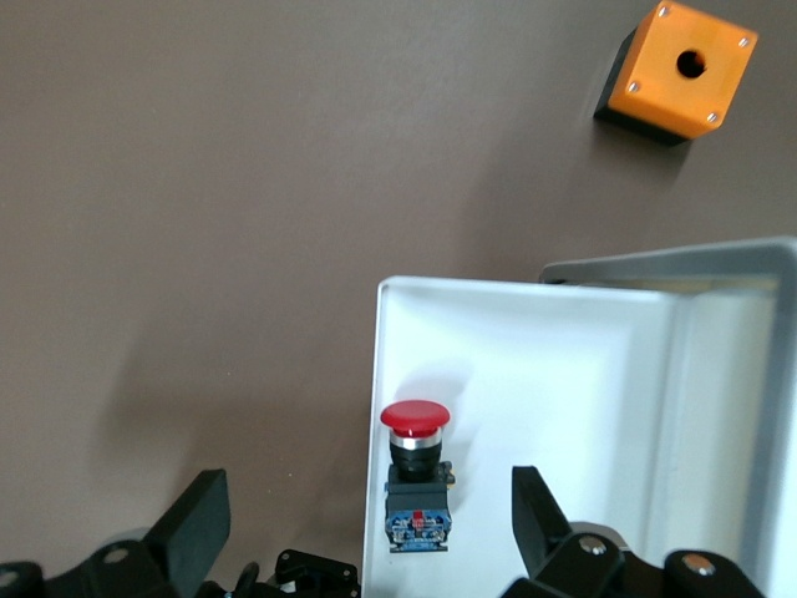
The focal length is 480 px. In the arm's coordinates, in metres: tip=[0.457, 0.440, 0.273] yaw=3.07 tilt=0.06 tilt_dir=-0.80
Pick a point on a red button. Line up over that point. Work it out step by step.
Red button: pixel (415, 417)
Where the gripper would land: (389, 392)
Error right in the picture: about 0.015 m
Error up in the picture: about -0.006 m
Picture right, in the arm's axes = (cos(yaw), sin(yaw)) = (cos(3.07), sin(3.07)) = (-0.997, 0.072)
Picture up, in the arm's axes = (-sin(yaw), cos(yaw)) = (-0.072, -0.997)
Move = error right * picture right + error up * picture up = 0.015 * (-0.997, 0.072) + (-0.006) * (-0.072, -0.997) = (-0.015, 0.007) m
New position = tip + move = (0.457, 0.440) + (-0.015, 0.007) = (0.442, 0.447) m
Length of the move = sqrt((-0.015)^2 + 0.007^2) = 0.017 m
Lined up to begin with (within 0.02 m)? 0.017 < 0.02, so yes
